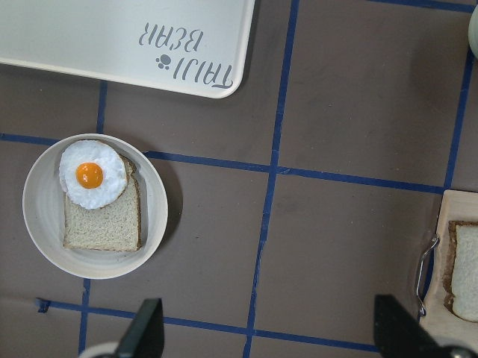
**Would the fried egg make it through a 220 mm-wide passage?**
Yes.

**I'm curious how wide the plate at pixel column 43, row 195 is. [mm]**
200 mm.

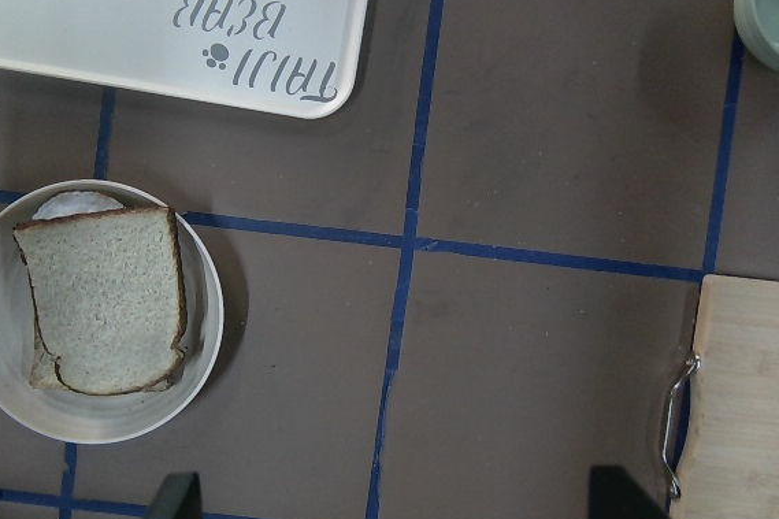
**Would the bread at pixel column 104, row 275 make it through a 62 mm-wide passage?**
No.

